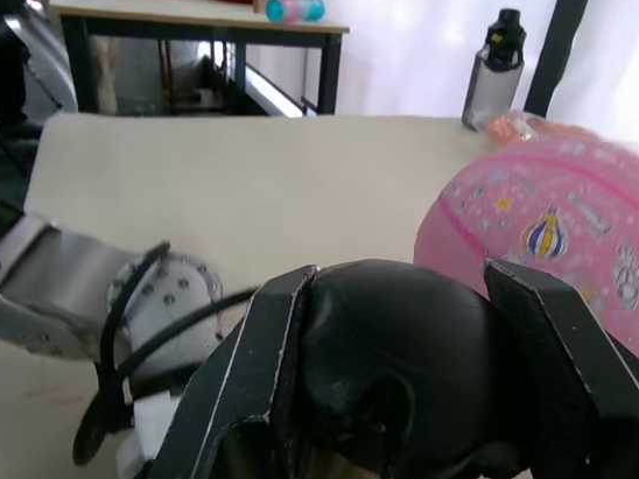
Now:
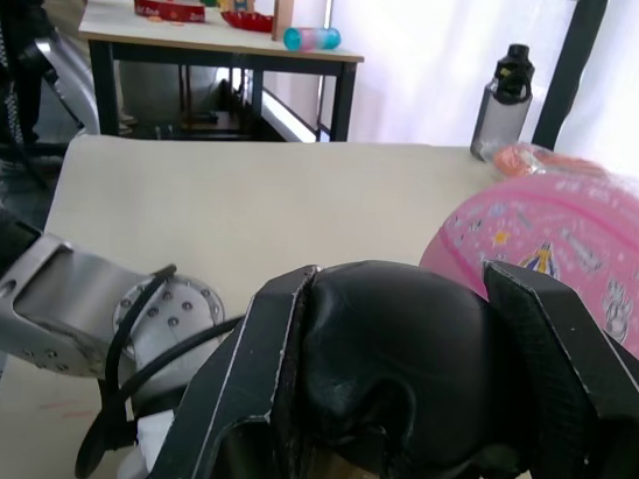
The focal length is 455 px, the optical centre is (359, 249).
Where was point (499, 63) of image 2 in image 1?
[490, 29]
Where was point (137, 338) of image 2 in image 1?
[131, 318]
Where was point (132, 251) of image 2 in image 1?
[118, 232]
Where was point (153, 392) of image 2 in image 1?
[150, 373]
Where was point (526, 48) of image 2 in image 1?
[517, 12]
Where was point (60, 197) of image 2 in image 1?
[39, 179]
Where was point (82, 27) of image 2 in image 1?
[52, 1]
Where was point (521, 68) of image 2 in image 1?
[513, 33]
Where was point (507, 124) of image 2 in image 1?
[499, 92]
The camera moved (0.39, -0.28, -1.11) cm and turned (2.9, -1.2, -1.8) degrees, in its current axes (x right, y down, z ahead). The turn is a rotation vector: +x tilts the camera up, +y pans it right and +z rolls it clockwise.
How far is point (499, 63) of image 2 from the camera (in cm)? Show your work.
Same point in image 1: (490, 29)
Lens distortion: small
With the camera's turn undone = (490, 29) rotated by (-2.9, 1.2, 1.8) degrees = (504, 60)
Parallax in x = 504 − 499 = 5 px, too small to triangulate
Depth by eye ≈ 78.5 cm
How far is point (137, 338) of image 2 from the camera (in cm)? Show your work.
Same point in image 1: (131, 318)
Lens distortion: small
With the camera's turn undone = (131, 318) rotated by (-2.9, 1.2, 1.8) degrees = (139, 334)
Parallax in y = 334 − 338 = -4 px, too small to triangulate
Depth by eye ≈ 22.6 cm
